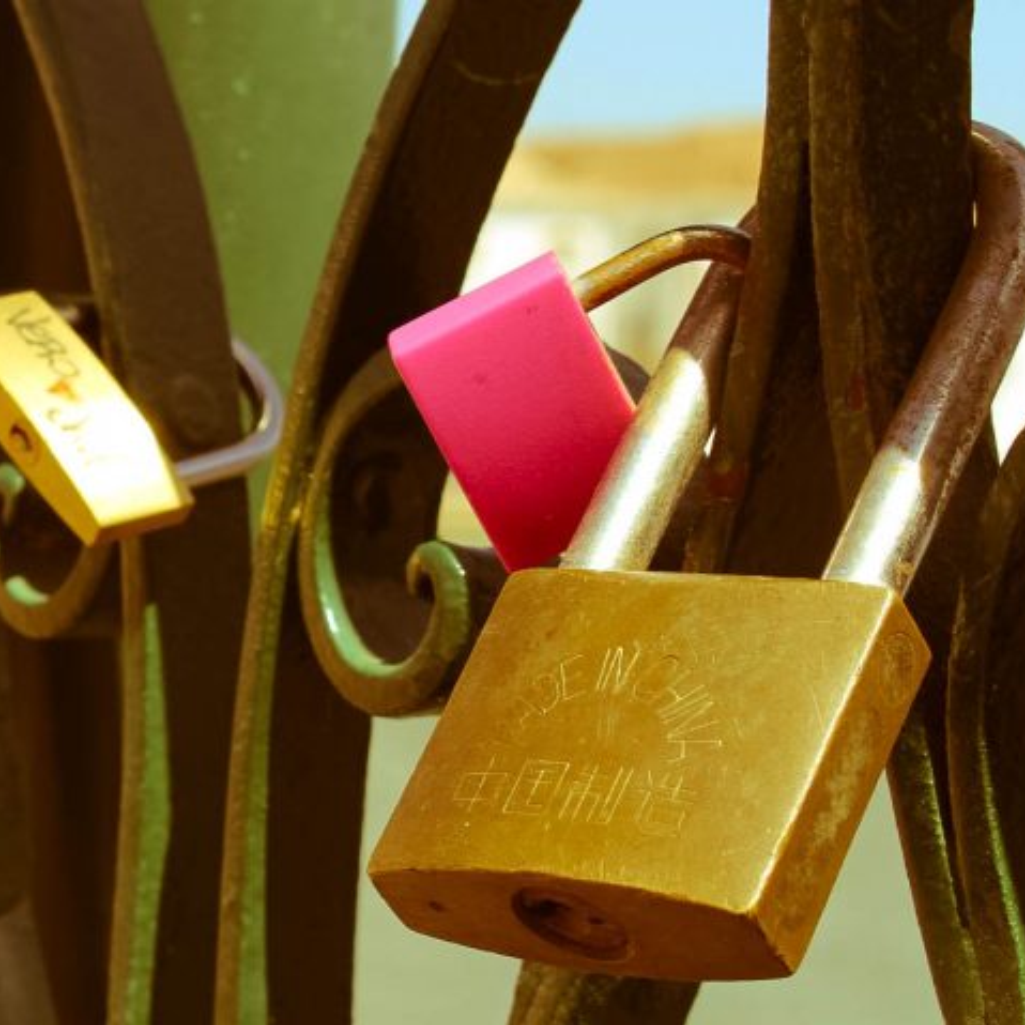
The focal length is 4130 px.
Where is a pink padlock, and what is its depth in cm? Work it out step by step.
Position in the image: (531, 388)
Edges: (471, 503), (672, 232)
Apparent span = sqrt((672 - 471)^2 + (503 - 232)^2) = 337 px
Real span ≈ 4.2 cm
Distance from the camera = focal length * real span / apparent span = 4130 * 4.2 / 337 = 51.5 cm
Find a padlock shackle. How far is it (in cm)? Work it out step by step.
Position in the image: (662, 431)
Edges: (604, 565), (745, 234)
Apparent span = sqrt((745 - 604)^2 + (565 - 234)^2) = 360 px
Real span ≈ 4.4 cm
Distance from the camera = focal length * real span / apparent span = 4130 * 4.4 / 360 = 50.5 cm
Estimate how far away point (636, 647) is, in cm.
47.8
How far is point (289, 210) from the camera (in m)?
0.717
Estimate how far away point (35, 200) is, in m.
0.729
